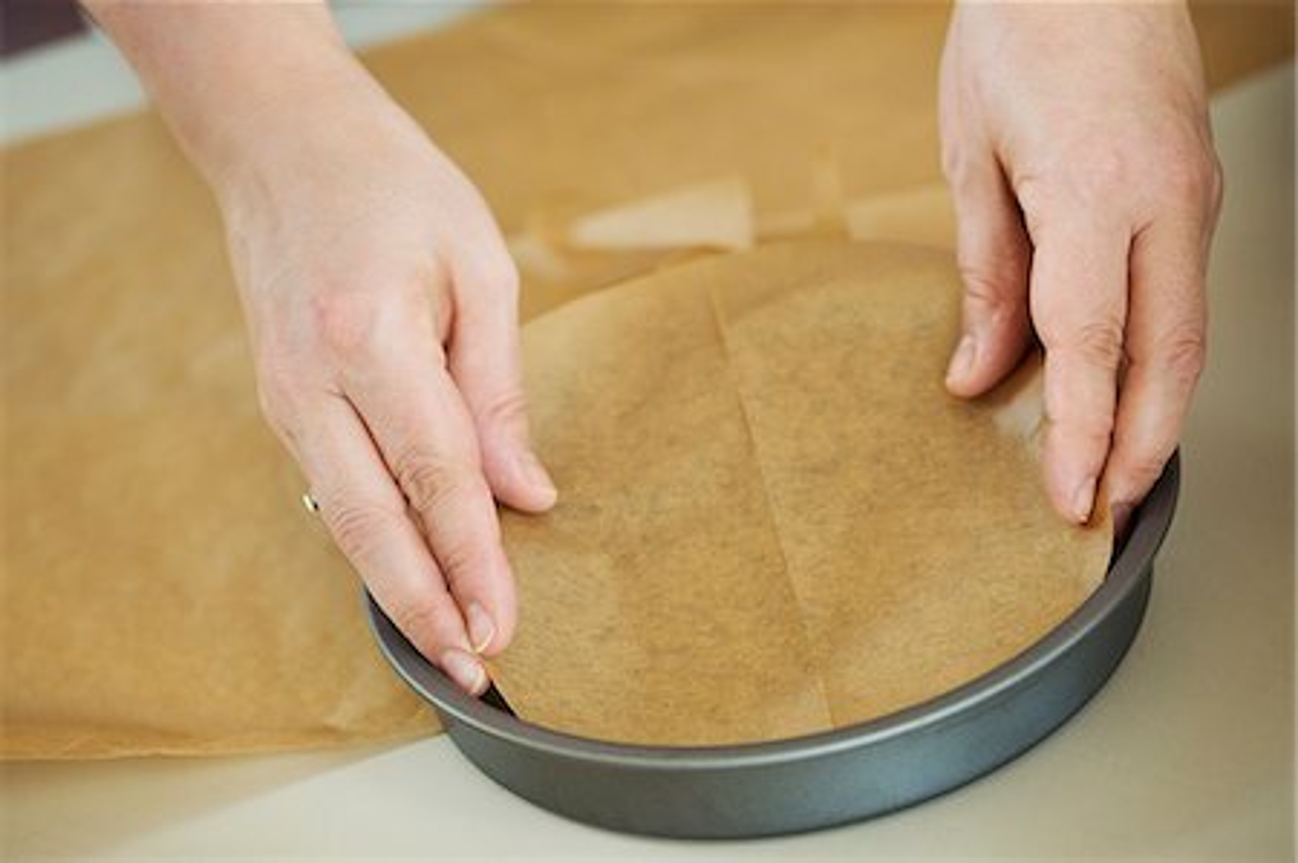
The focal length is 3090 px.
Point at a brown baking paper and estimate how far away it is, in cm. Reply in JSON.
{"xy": [777, 503], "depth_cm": 86.8}
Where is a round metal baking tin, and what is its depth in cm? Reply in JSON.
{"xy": [817, 757], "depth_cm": 76.7}
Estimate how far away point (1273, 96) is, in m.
1.063
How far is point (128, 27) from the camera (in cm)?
95.7
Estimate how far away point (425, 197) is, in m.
0.883
